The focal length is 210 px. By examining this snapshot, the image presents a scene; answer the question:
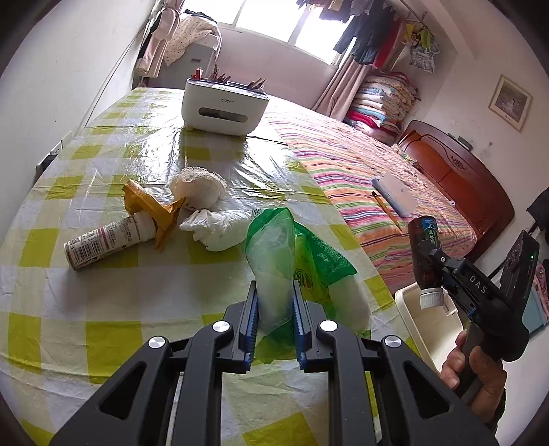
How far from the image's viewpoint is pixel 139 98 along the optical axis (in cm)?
51.5

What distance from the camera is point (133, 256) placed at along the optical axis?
0.18 meters

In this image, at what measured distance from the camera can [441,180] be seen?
1.67 m

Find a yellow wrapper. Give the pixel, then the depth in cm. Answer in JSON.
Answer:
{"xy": [151, 209], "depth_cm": 17.8}

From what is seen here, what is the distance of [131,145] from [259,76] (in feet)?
8.18

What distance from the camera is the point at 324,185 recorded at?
1.608ft

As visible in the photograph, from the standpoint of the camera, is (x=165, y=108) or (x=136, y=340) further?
(x=165, y=108)

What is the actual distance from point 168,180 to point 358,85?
2.98 m

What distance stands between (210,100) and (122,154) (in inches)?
8.57

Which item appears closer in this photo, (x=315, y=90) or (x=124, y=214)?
(x=124, y=214)

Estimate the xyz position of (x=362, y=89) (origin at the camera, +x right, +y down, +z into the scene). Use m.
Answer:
(1.215, -1.993, 2.228)

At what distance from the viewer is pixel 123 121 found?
0.36 meters

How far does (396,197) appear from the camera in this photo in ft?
1.80

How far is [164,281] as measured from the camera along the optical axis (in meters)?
0.18

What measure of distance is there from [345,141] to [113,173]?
3.231 ft

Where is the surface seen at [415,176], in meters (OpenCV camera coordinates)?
(1.173, -0.475, 1.428)

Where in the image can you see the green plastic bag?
(292, 261)

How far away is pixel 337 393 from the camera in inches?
1.82

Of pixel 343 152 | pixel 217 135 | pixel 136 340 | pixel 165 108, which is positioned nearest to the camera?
pixel 136 340

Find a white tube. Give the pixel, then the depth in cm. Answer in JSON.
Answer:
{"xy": [110, 240], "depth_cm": 15.5}

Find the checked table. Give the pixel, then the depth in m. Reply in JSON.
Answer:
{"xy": [103, 295], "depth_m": 0.139}
